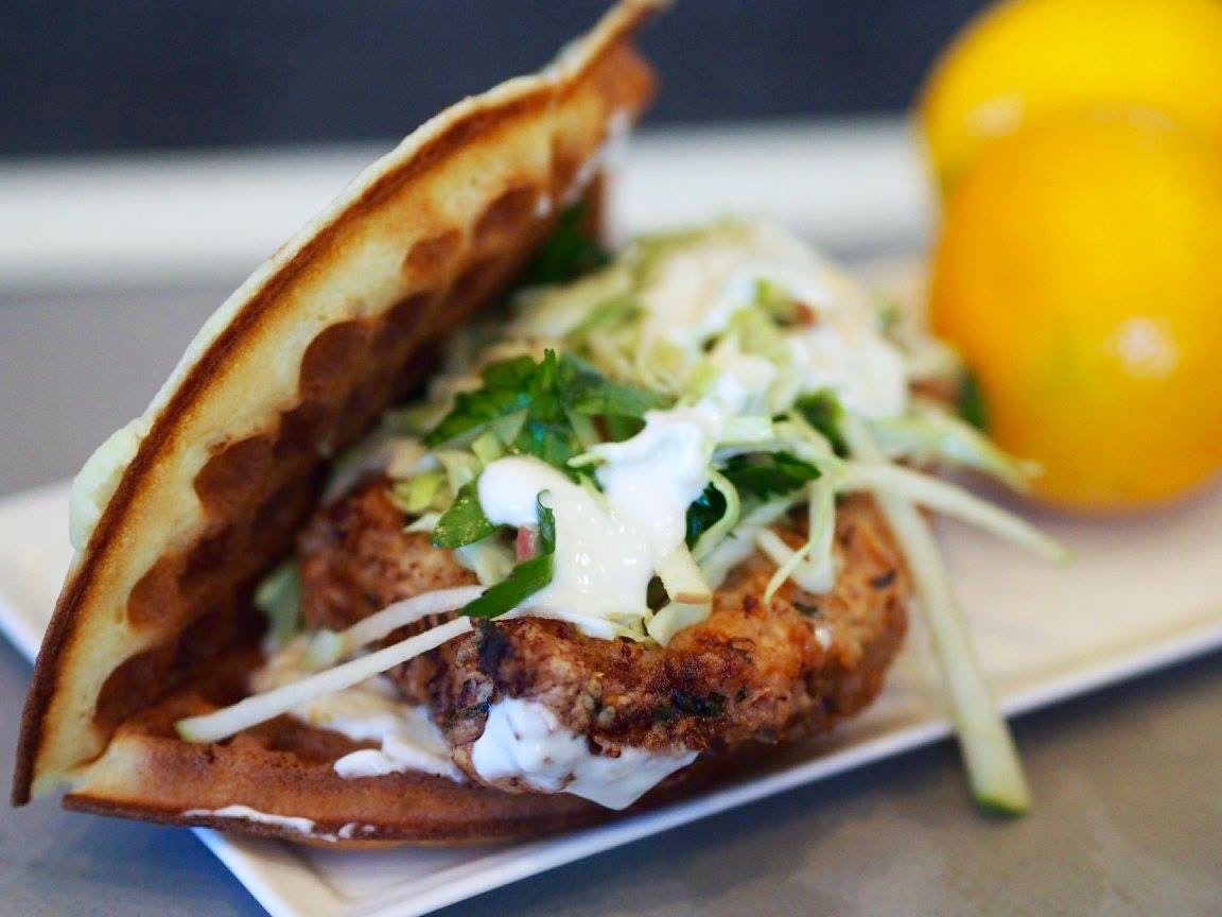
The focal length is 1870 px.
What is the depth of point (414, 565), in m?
0.292
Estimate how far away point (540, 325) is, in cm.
34.1
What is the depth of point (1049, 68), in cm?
44.1
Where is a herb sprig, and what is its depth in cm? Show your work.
Pixel: (541, 407)
Edges: (426, 435), (659, 396)
Apparent size = √((659 − 426)² + (435 − 396)²) = 236 px
True size ≈ 3.7 cm
Distance = focal length × true size / apparent size = 1870 × 3.7 / 236 = 29.3 cm
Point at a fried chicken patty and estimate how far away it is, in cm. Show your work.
Pixel: (631, 677)
Edges: (303, 609), (890, 658)
Apparent size = √((890 − 303)² + (658 − 609)²) = 589 px
True size ≈ 8.8 cm
Distance = focal length × true size / apparent size = 1870 × 8.8 / 589 = 27.9 cm
